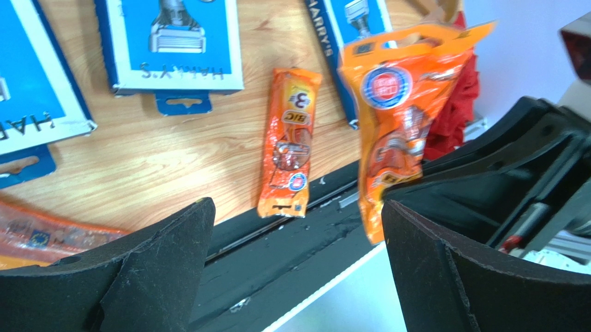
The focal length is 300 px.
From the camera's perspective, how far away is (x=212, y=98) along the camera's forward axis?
1.049 ft

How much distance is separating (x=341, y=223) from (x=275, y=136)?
0.592ft

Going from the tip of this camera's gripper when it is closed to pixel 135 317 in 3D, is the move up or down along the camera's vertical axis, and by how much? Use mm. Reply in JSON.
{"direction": "down", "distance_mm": 20}

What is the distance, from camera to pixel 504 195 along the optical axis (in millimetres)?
202

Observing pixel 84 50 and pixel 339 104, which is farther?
pixel 339 104

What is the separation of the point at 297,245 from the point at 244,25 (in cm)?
28.1

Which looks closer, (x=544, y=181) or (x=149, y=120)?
(x=544, y=181)

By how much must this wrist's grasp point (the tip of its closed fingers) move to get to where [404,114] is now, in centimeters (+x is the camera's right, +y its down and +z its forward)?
(6.2, -5.1, 2.6)

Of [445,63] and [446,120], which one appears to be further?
[446,120]

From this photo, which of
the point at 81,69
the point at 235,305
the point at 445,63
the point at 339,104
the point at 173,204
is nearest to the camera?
the point at 445,63

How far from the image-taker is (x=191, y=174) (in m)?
0.314

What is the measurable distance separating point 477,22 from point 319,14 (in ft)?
1.533

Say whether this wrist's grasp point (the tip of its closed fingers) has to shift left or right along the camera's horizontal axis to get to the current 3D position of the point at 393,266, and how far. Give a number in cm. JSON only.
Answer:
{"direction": "right", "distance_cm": 4.2}

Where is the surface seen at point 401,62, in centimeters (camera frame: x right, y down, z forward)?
(5.4, -5.7, 16.0)

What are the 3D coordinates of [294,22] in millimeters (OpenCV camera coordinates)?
(-6, -184, 375)

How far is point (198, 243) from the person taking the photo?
4.93 inches

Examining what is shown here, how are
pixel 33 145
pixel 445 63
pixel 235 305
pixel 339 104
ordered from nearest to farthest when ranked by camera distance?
pixel 445 63 < pixel 33 145 < pixel 235 305 < pixel 339 104

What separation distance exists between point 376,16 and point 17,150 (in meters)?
0.419

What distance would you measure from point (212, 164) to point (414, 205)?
0.210m

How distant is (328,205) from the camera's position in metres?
0.434

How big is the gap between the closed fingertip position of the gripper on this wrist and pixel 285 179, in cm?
21.2

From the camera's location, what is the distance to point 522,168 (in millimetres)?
189

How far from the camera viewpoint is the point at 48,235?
0.228 metres

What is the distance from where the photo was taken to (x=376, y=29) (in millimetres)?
421

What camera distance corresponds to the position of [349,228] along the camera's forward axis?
46.1cm

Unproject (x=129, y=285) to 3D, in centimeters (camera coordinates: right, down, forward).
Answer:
(-4.3, 2.9, 7.5)

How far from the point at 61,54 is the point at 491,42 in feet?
2.469
